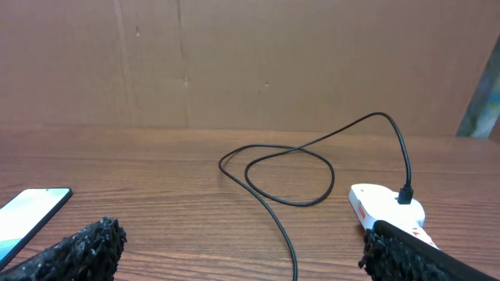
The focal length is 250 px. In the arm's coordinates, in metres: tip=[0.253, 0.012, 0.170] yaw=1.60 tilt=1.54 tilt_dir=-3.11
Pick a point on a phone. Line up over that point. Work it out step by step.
Phone: pixel (28, 211)
Going straight down, the gripper lands: below the image
Offset right in the image ≈ -0.306 m
Offset up in the image ≈ 0.199 m
Image right, in the arm's axes = (cos(yaw), sin(yaw)) = (cos(1.60), sin(1.60)) = (-0.029, 1.000)
Image up, in the arm's axes = (-sin(yaw), cos(yaw)) = (-1.000, -0.029)
Move = offset right × image right + offset up × image up = -0.306 × (-0.029, 1.000) + 0.199 × (-1.000, -0.029) = (-0.190, -0.312) m
Goal = tip + move = (0.253, 0.012) + (-0.190, -0.312) = (0.063, -0.300) m
Length of the move = √((-0.190)² + (-0.312)²) = 0.365 m
Lined up to begin with (within 0.02 m)? 0.365 ≥ 0.02, so no
